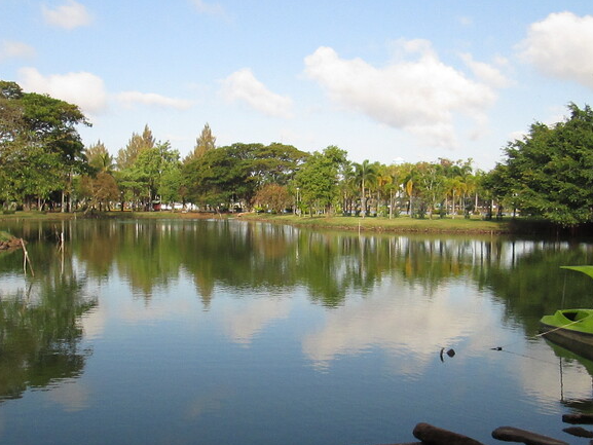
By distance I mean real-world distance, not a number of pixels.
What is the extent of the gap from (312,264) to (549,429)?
3061 cm

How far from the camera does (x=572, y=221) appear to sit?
6956 centimetres

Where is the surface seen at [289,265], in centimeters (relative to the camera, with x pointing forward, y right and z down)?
(4242, -50, 285)

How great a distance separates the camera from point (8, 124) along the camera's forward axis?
55050 mm

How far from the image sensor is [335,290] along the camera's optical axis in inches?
1247

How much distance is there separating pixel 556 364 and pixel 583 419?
5199 millimetres

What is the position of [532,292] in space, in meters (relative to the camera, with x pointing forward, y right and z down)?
(31.94, 11.37, 3.40)

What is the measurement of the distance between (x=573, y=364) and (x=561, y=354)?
114 cm

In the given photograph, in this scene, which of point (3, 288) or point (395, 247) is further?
point (395, 247)

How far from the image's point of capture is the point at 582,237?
7458 cm

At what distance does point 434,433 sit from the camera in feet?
37.9

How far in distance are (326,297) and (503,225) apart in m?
56.5

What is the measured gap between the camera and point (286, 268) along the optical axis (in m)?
40.6

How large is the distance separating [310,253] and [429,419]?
38.8m

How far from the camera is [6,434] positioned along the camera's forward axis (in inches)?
465

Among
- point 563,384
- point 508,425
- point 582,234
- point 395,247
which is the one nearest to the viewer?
point 508,425

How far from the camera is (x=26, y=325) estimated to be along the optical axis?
2166 cm

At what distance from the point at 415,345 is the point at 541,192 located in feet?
189

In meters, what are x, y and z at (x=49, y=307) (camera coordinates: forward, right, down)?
(25.13, -9.82, 3.40)

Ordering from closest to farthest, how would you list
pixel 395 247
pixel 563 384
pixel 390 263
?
1. pixel 563 384
2. pixel 390 263
3. pixel 395 247

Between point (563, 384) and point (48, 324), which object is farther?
point (48, 324)

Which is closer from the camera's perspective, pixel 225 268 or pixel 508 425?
pixel 508 425

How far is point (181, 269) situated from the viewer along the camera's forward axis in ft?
126
